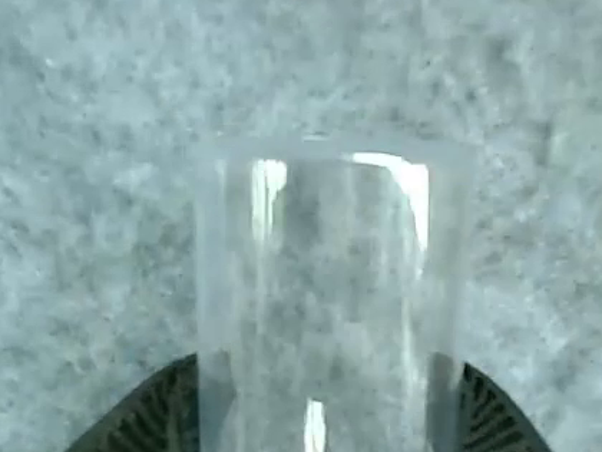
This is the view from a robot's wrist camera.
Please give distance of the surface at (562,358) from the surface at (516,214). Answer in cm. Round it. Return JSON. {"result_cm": 3}
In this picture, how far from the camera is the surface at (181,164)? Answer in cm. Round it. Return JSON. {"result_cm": 13}
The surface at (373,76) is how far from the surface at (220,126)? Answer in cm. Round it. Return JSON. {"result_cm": 3}
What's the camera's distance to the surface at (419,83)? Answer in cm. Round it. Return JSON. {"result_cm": 13}
